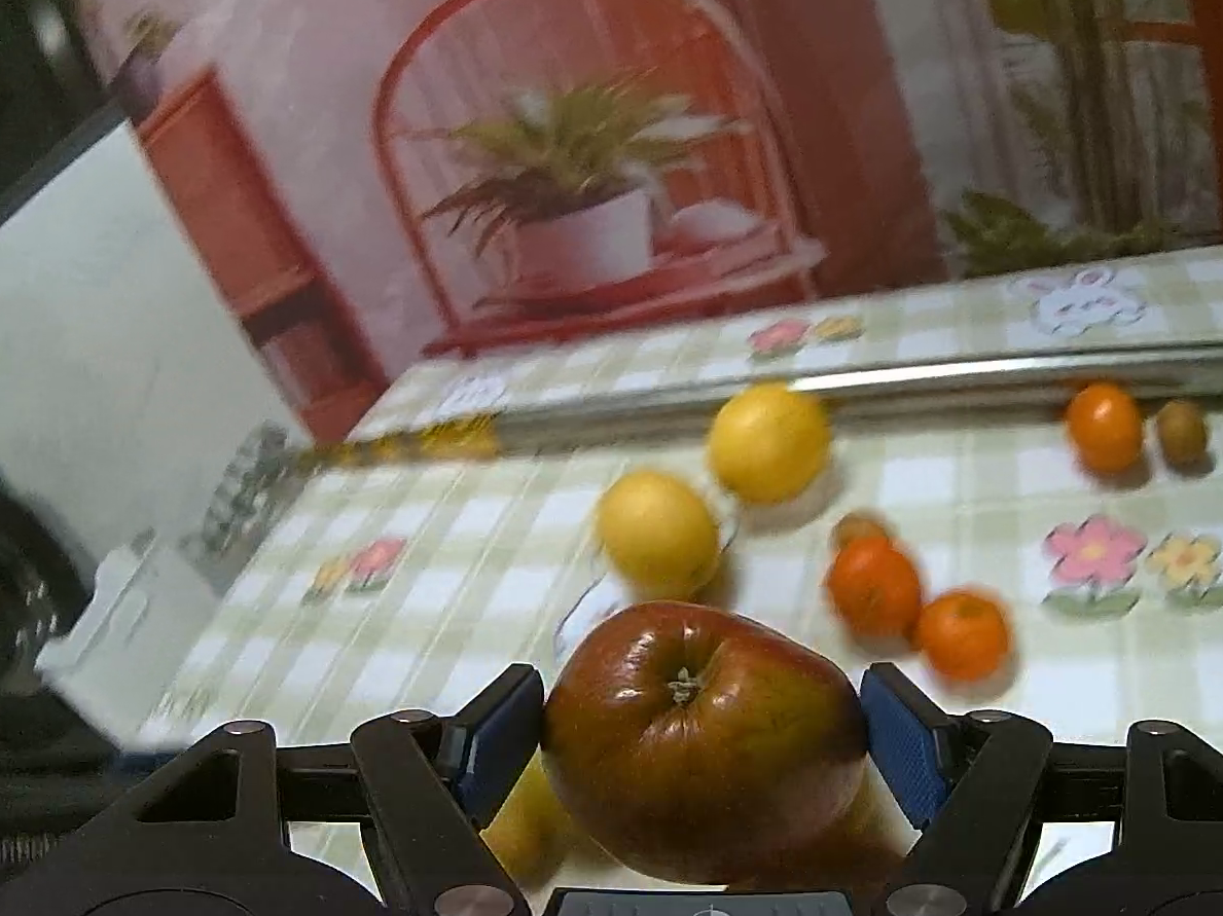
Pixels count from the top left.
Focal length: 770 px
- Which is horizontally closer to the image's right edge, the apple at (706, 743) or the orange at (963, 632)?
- the orange
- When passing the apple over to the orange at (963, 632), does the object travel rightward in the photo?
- yes
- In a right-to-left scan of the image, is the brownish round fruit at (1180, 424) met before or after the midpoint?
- before
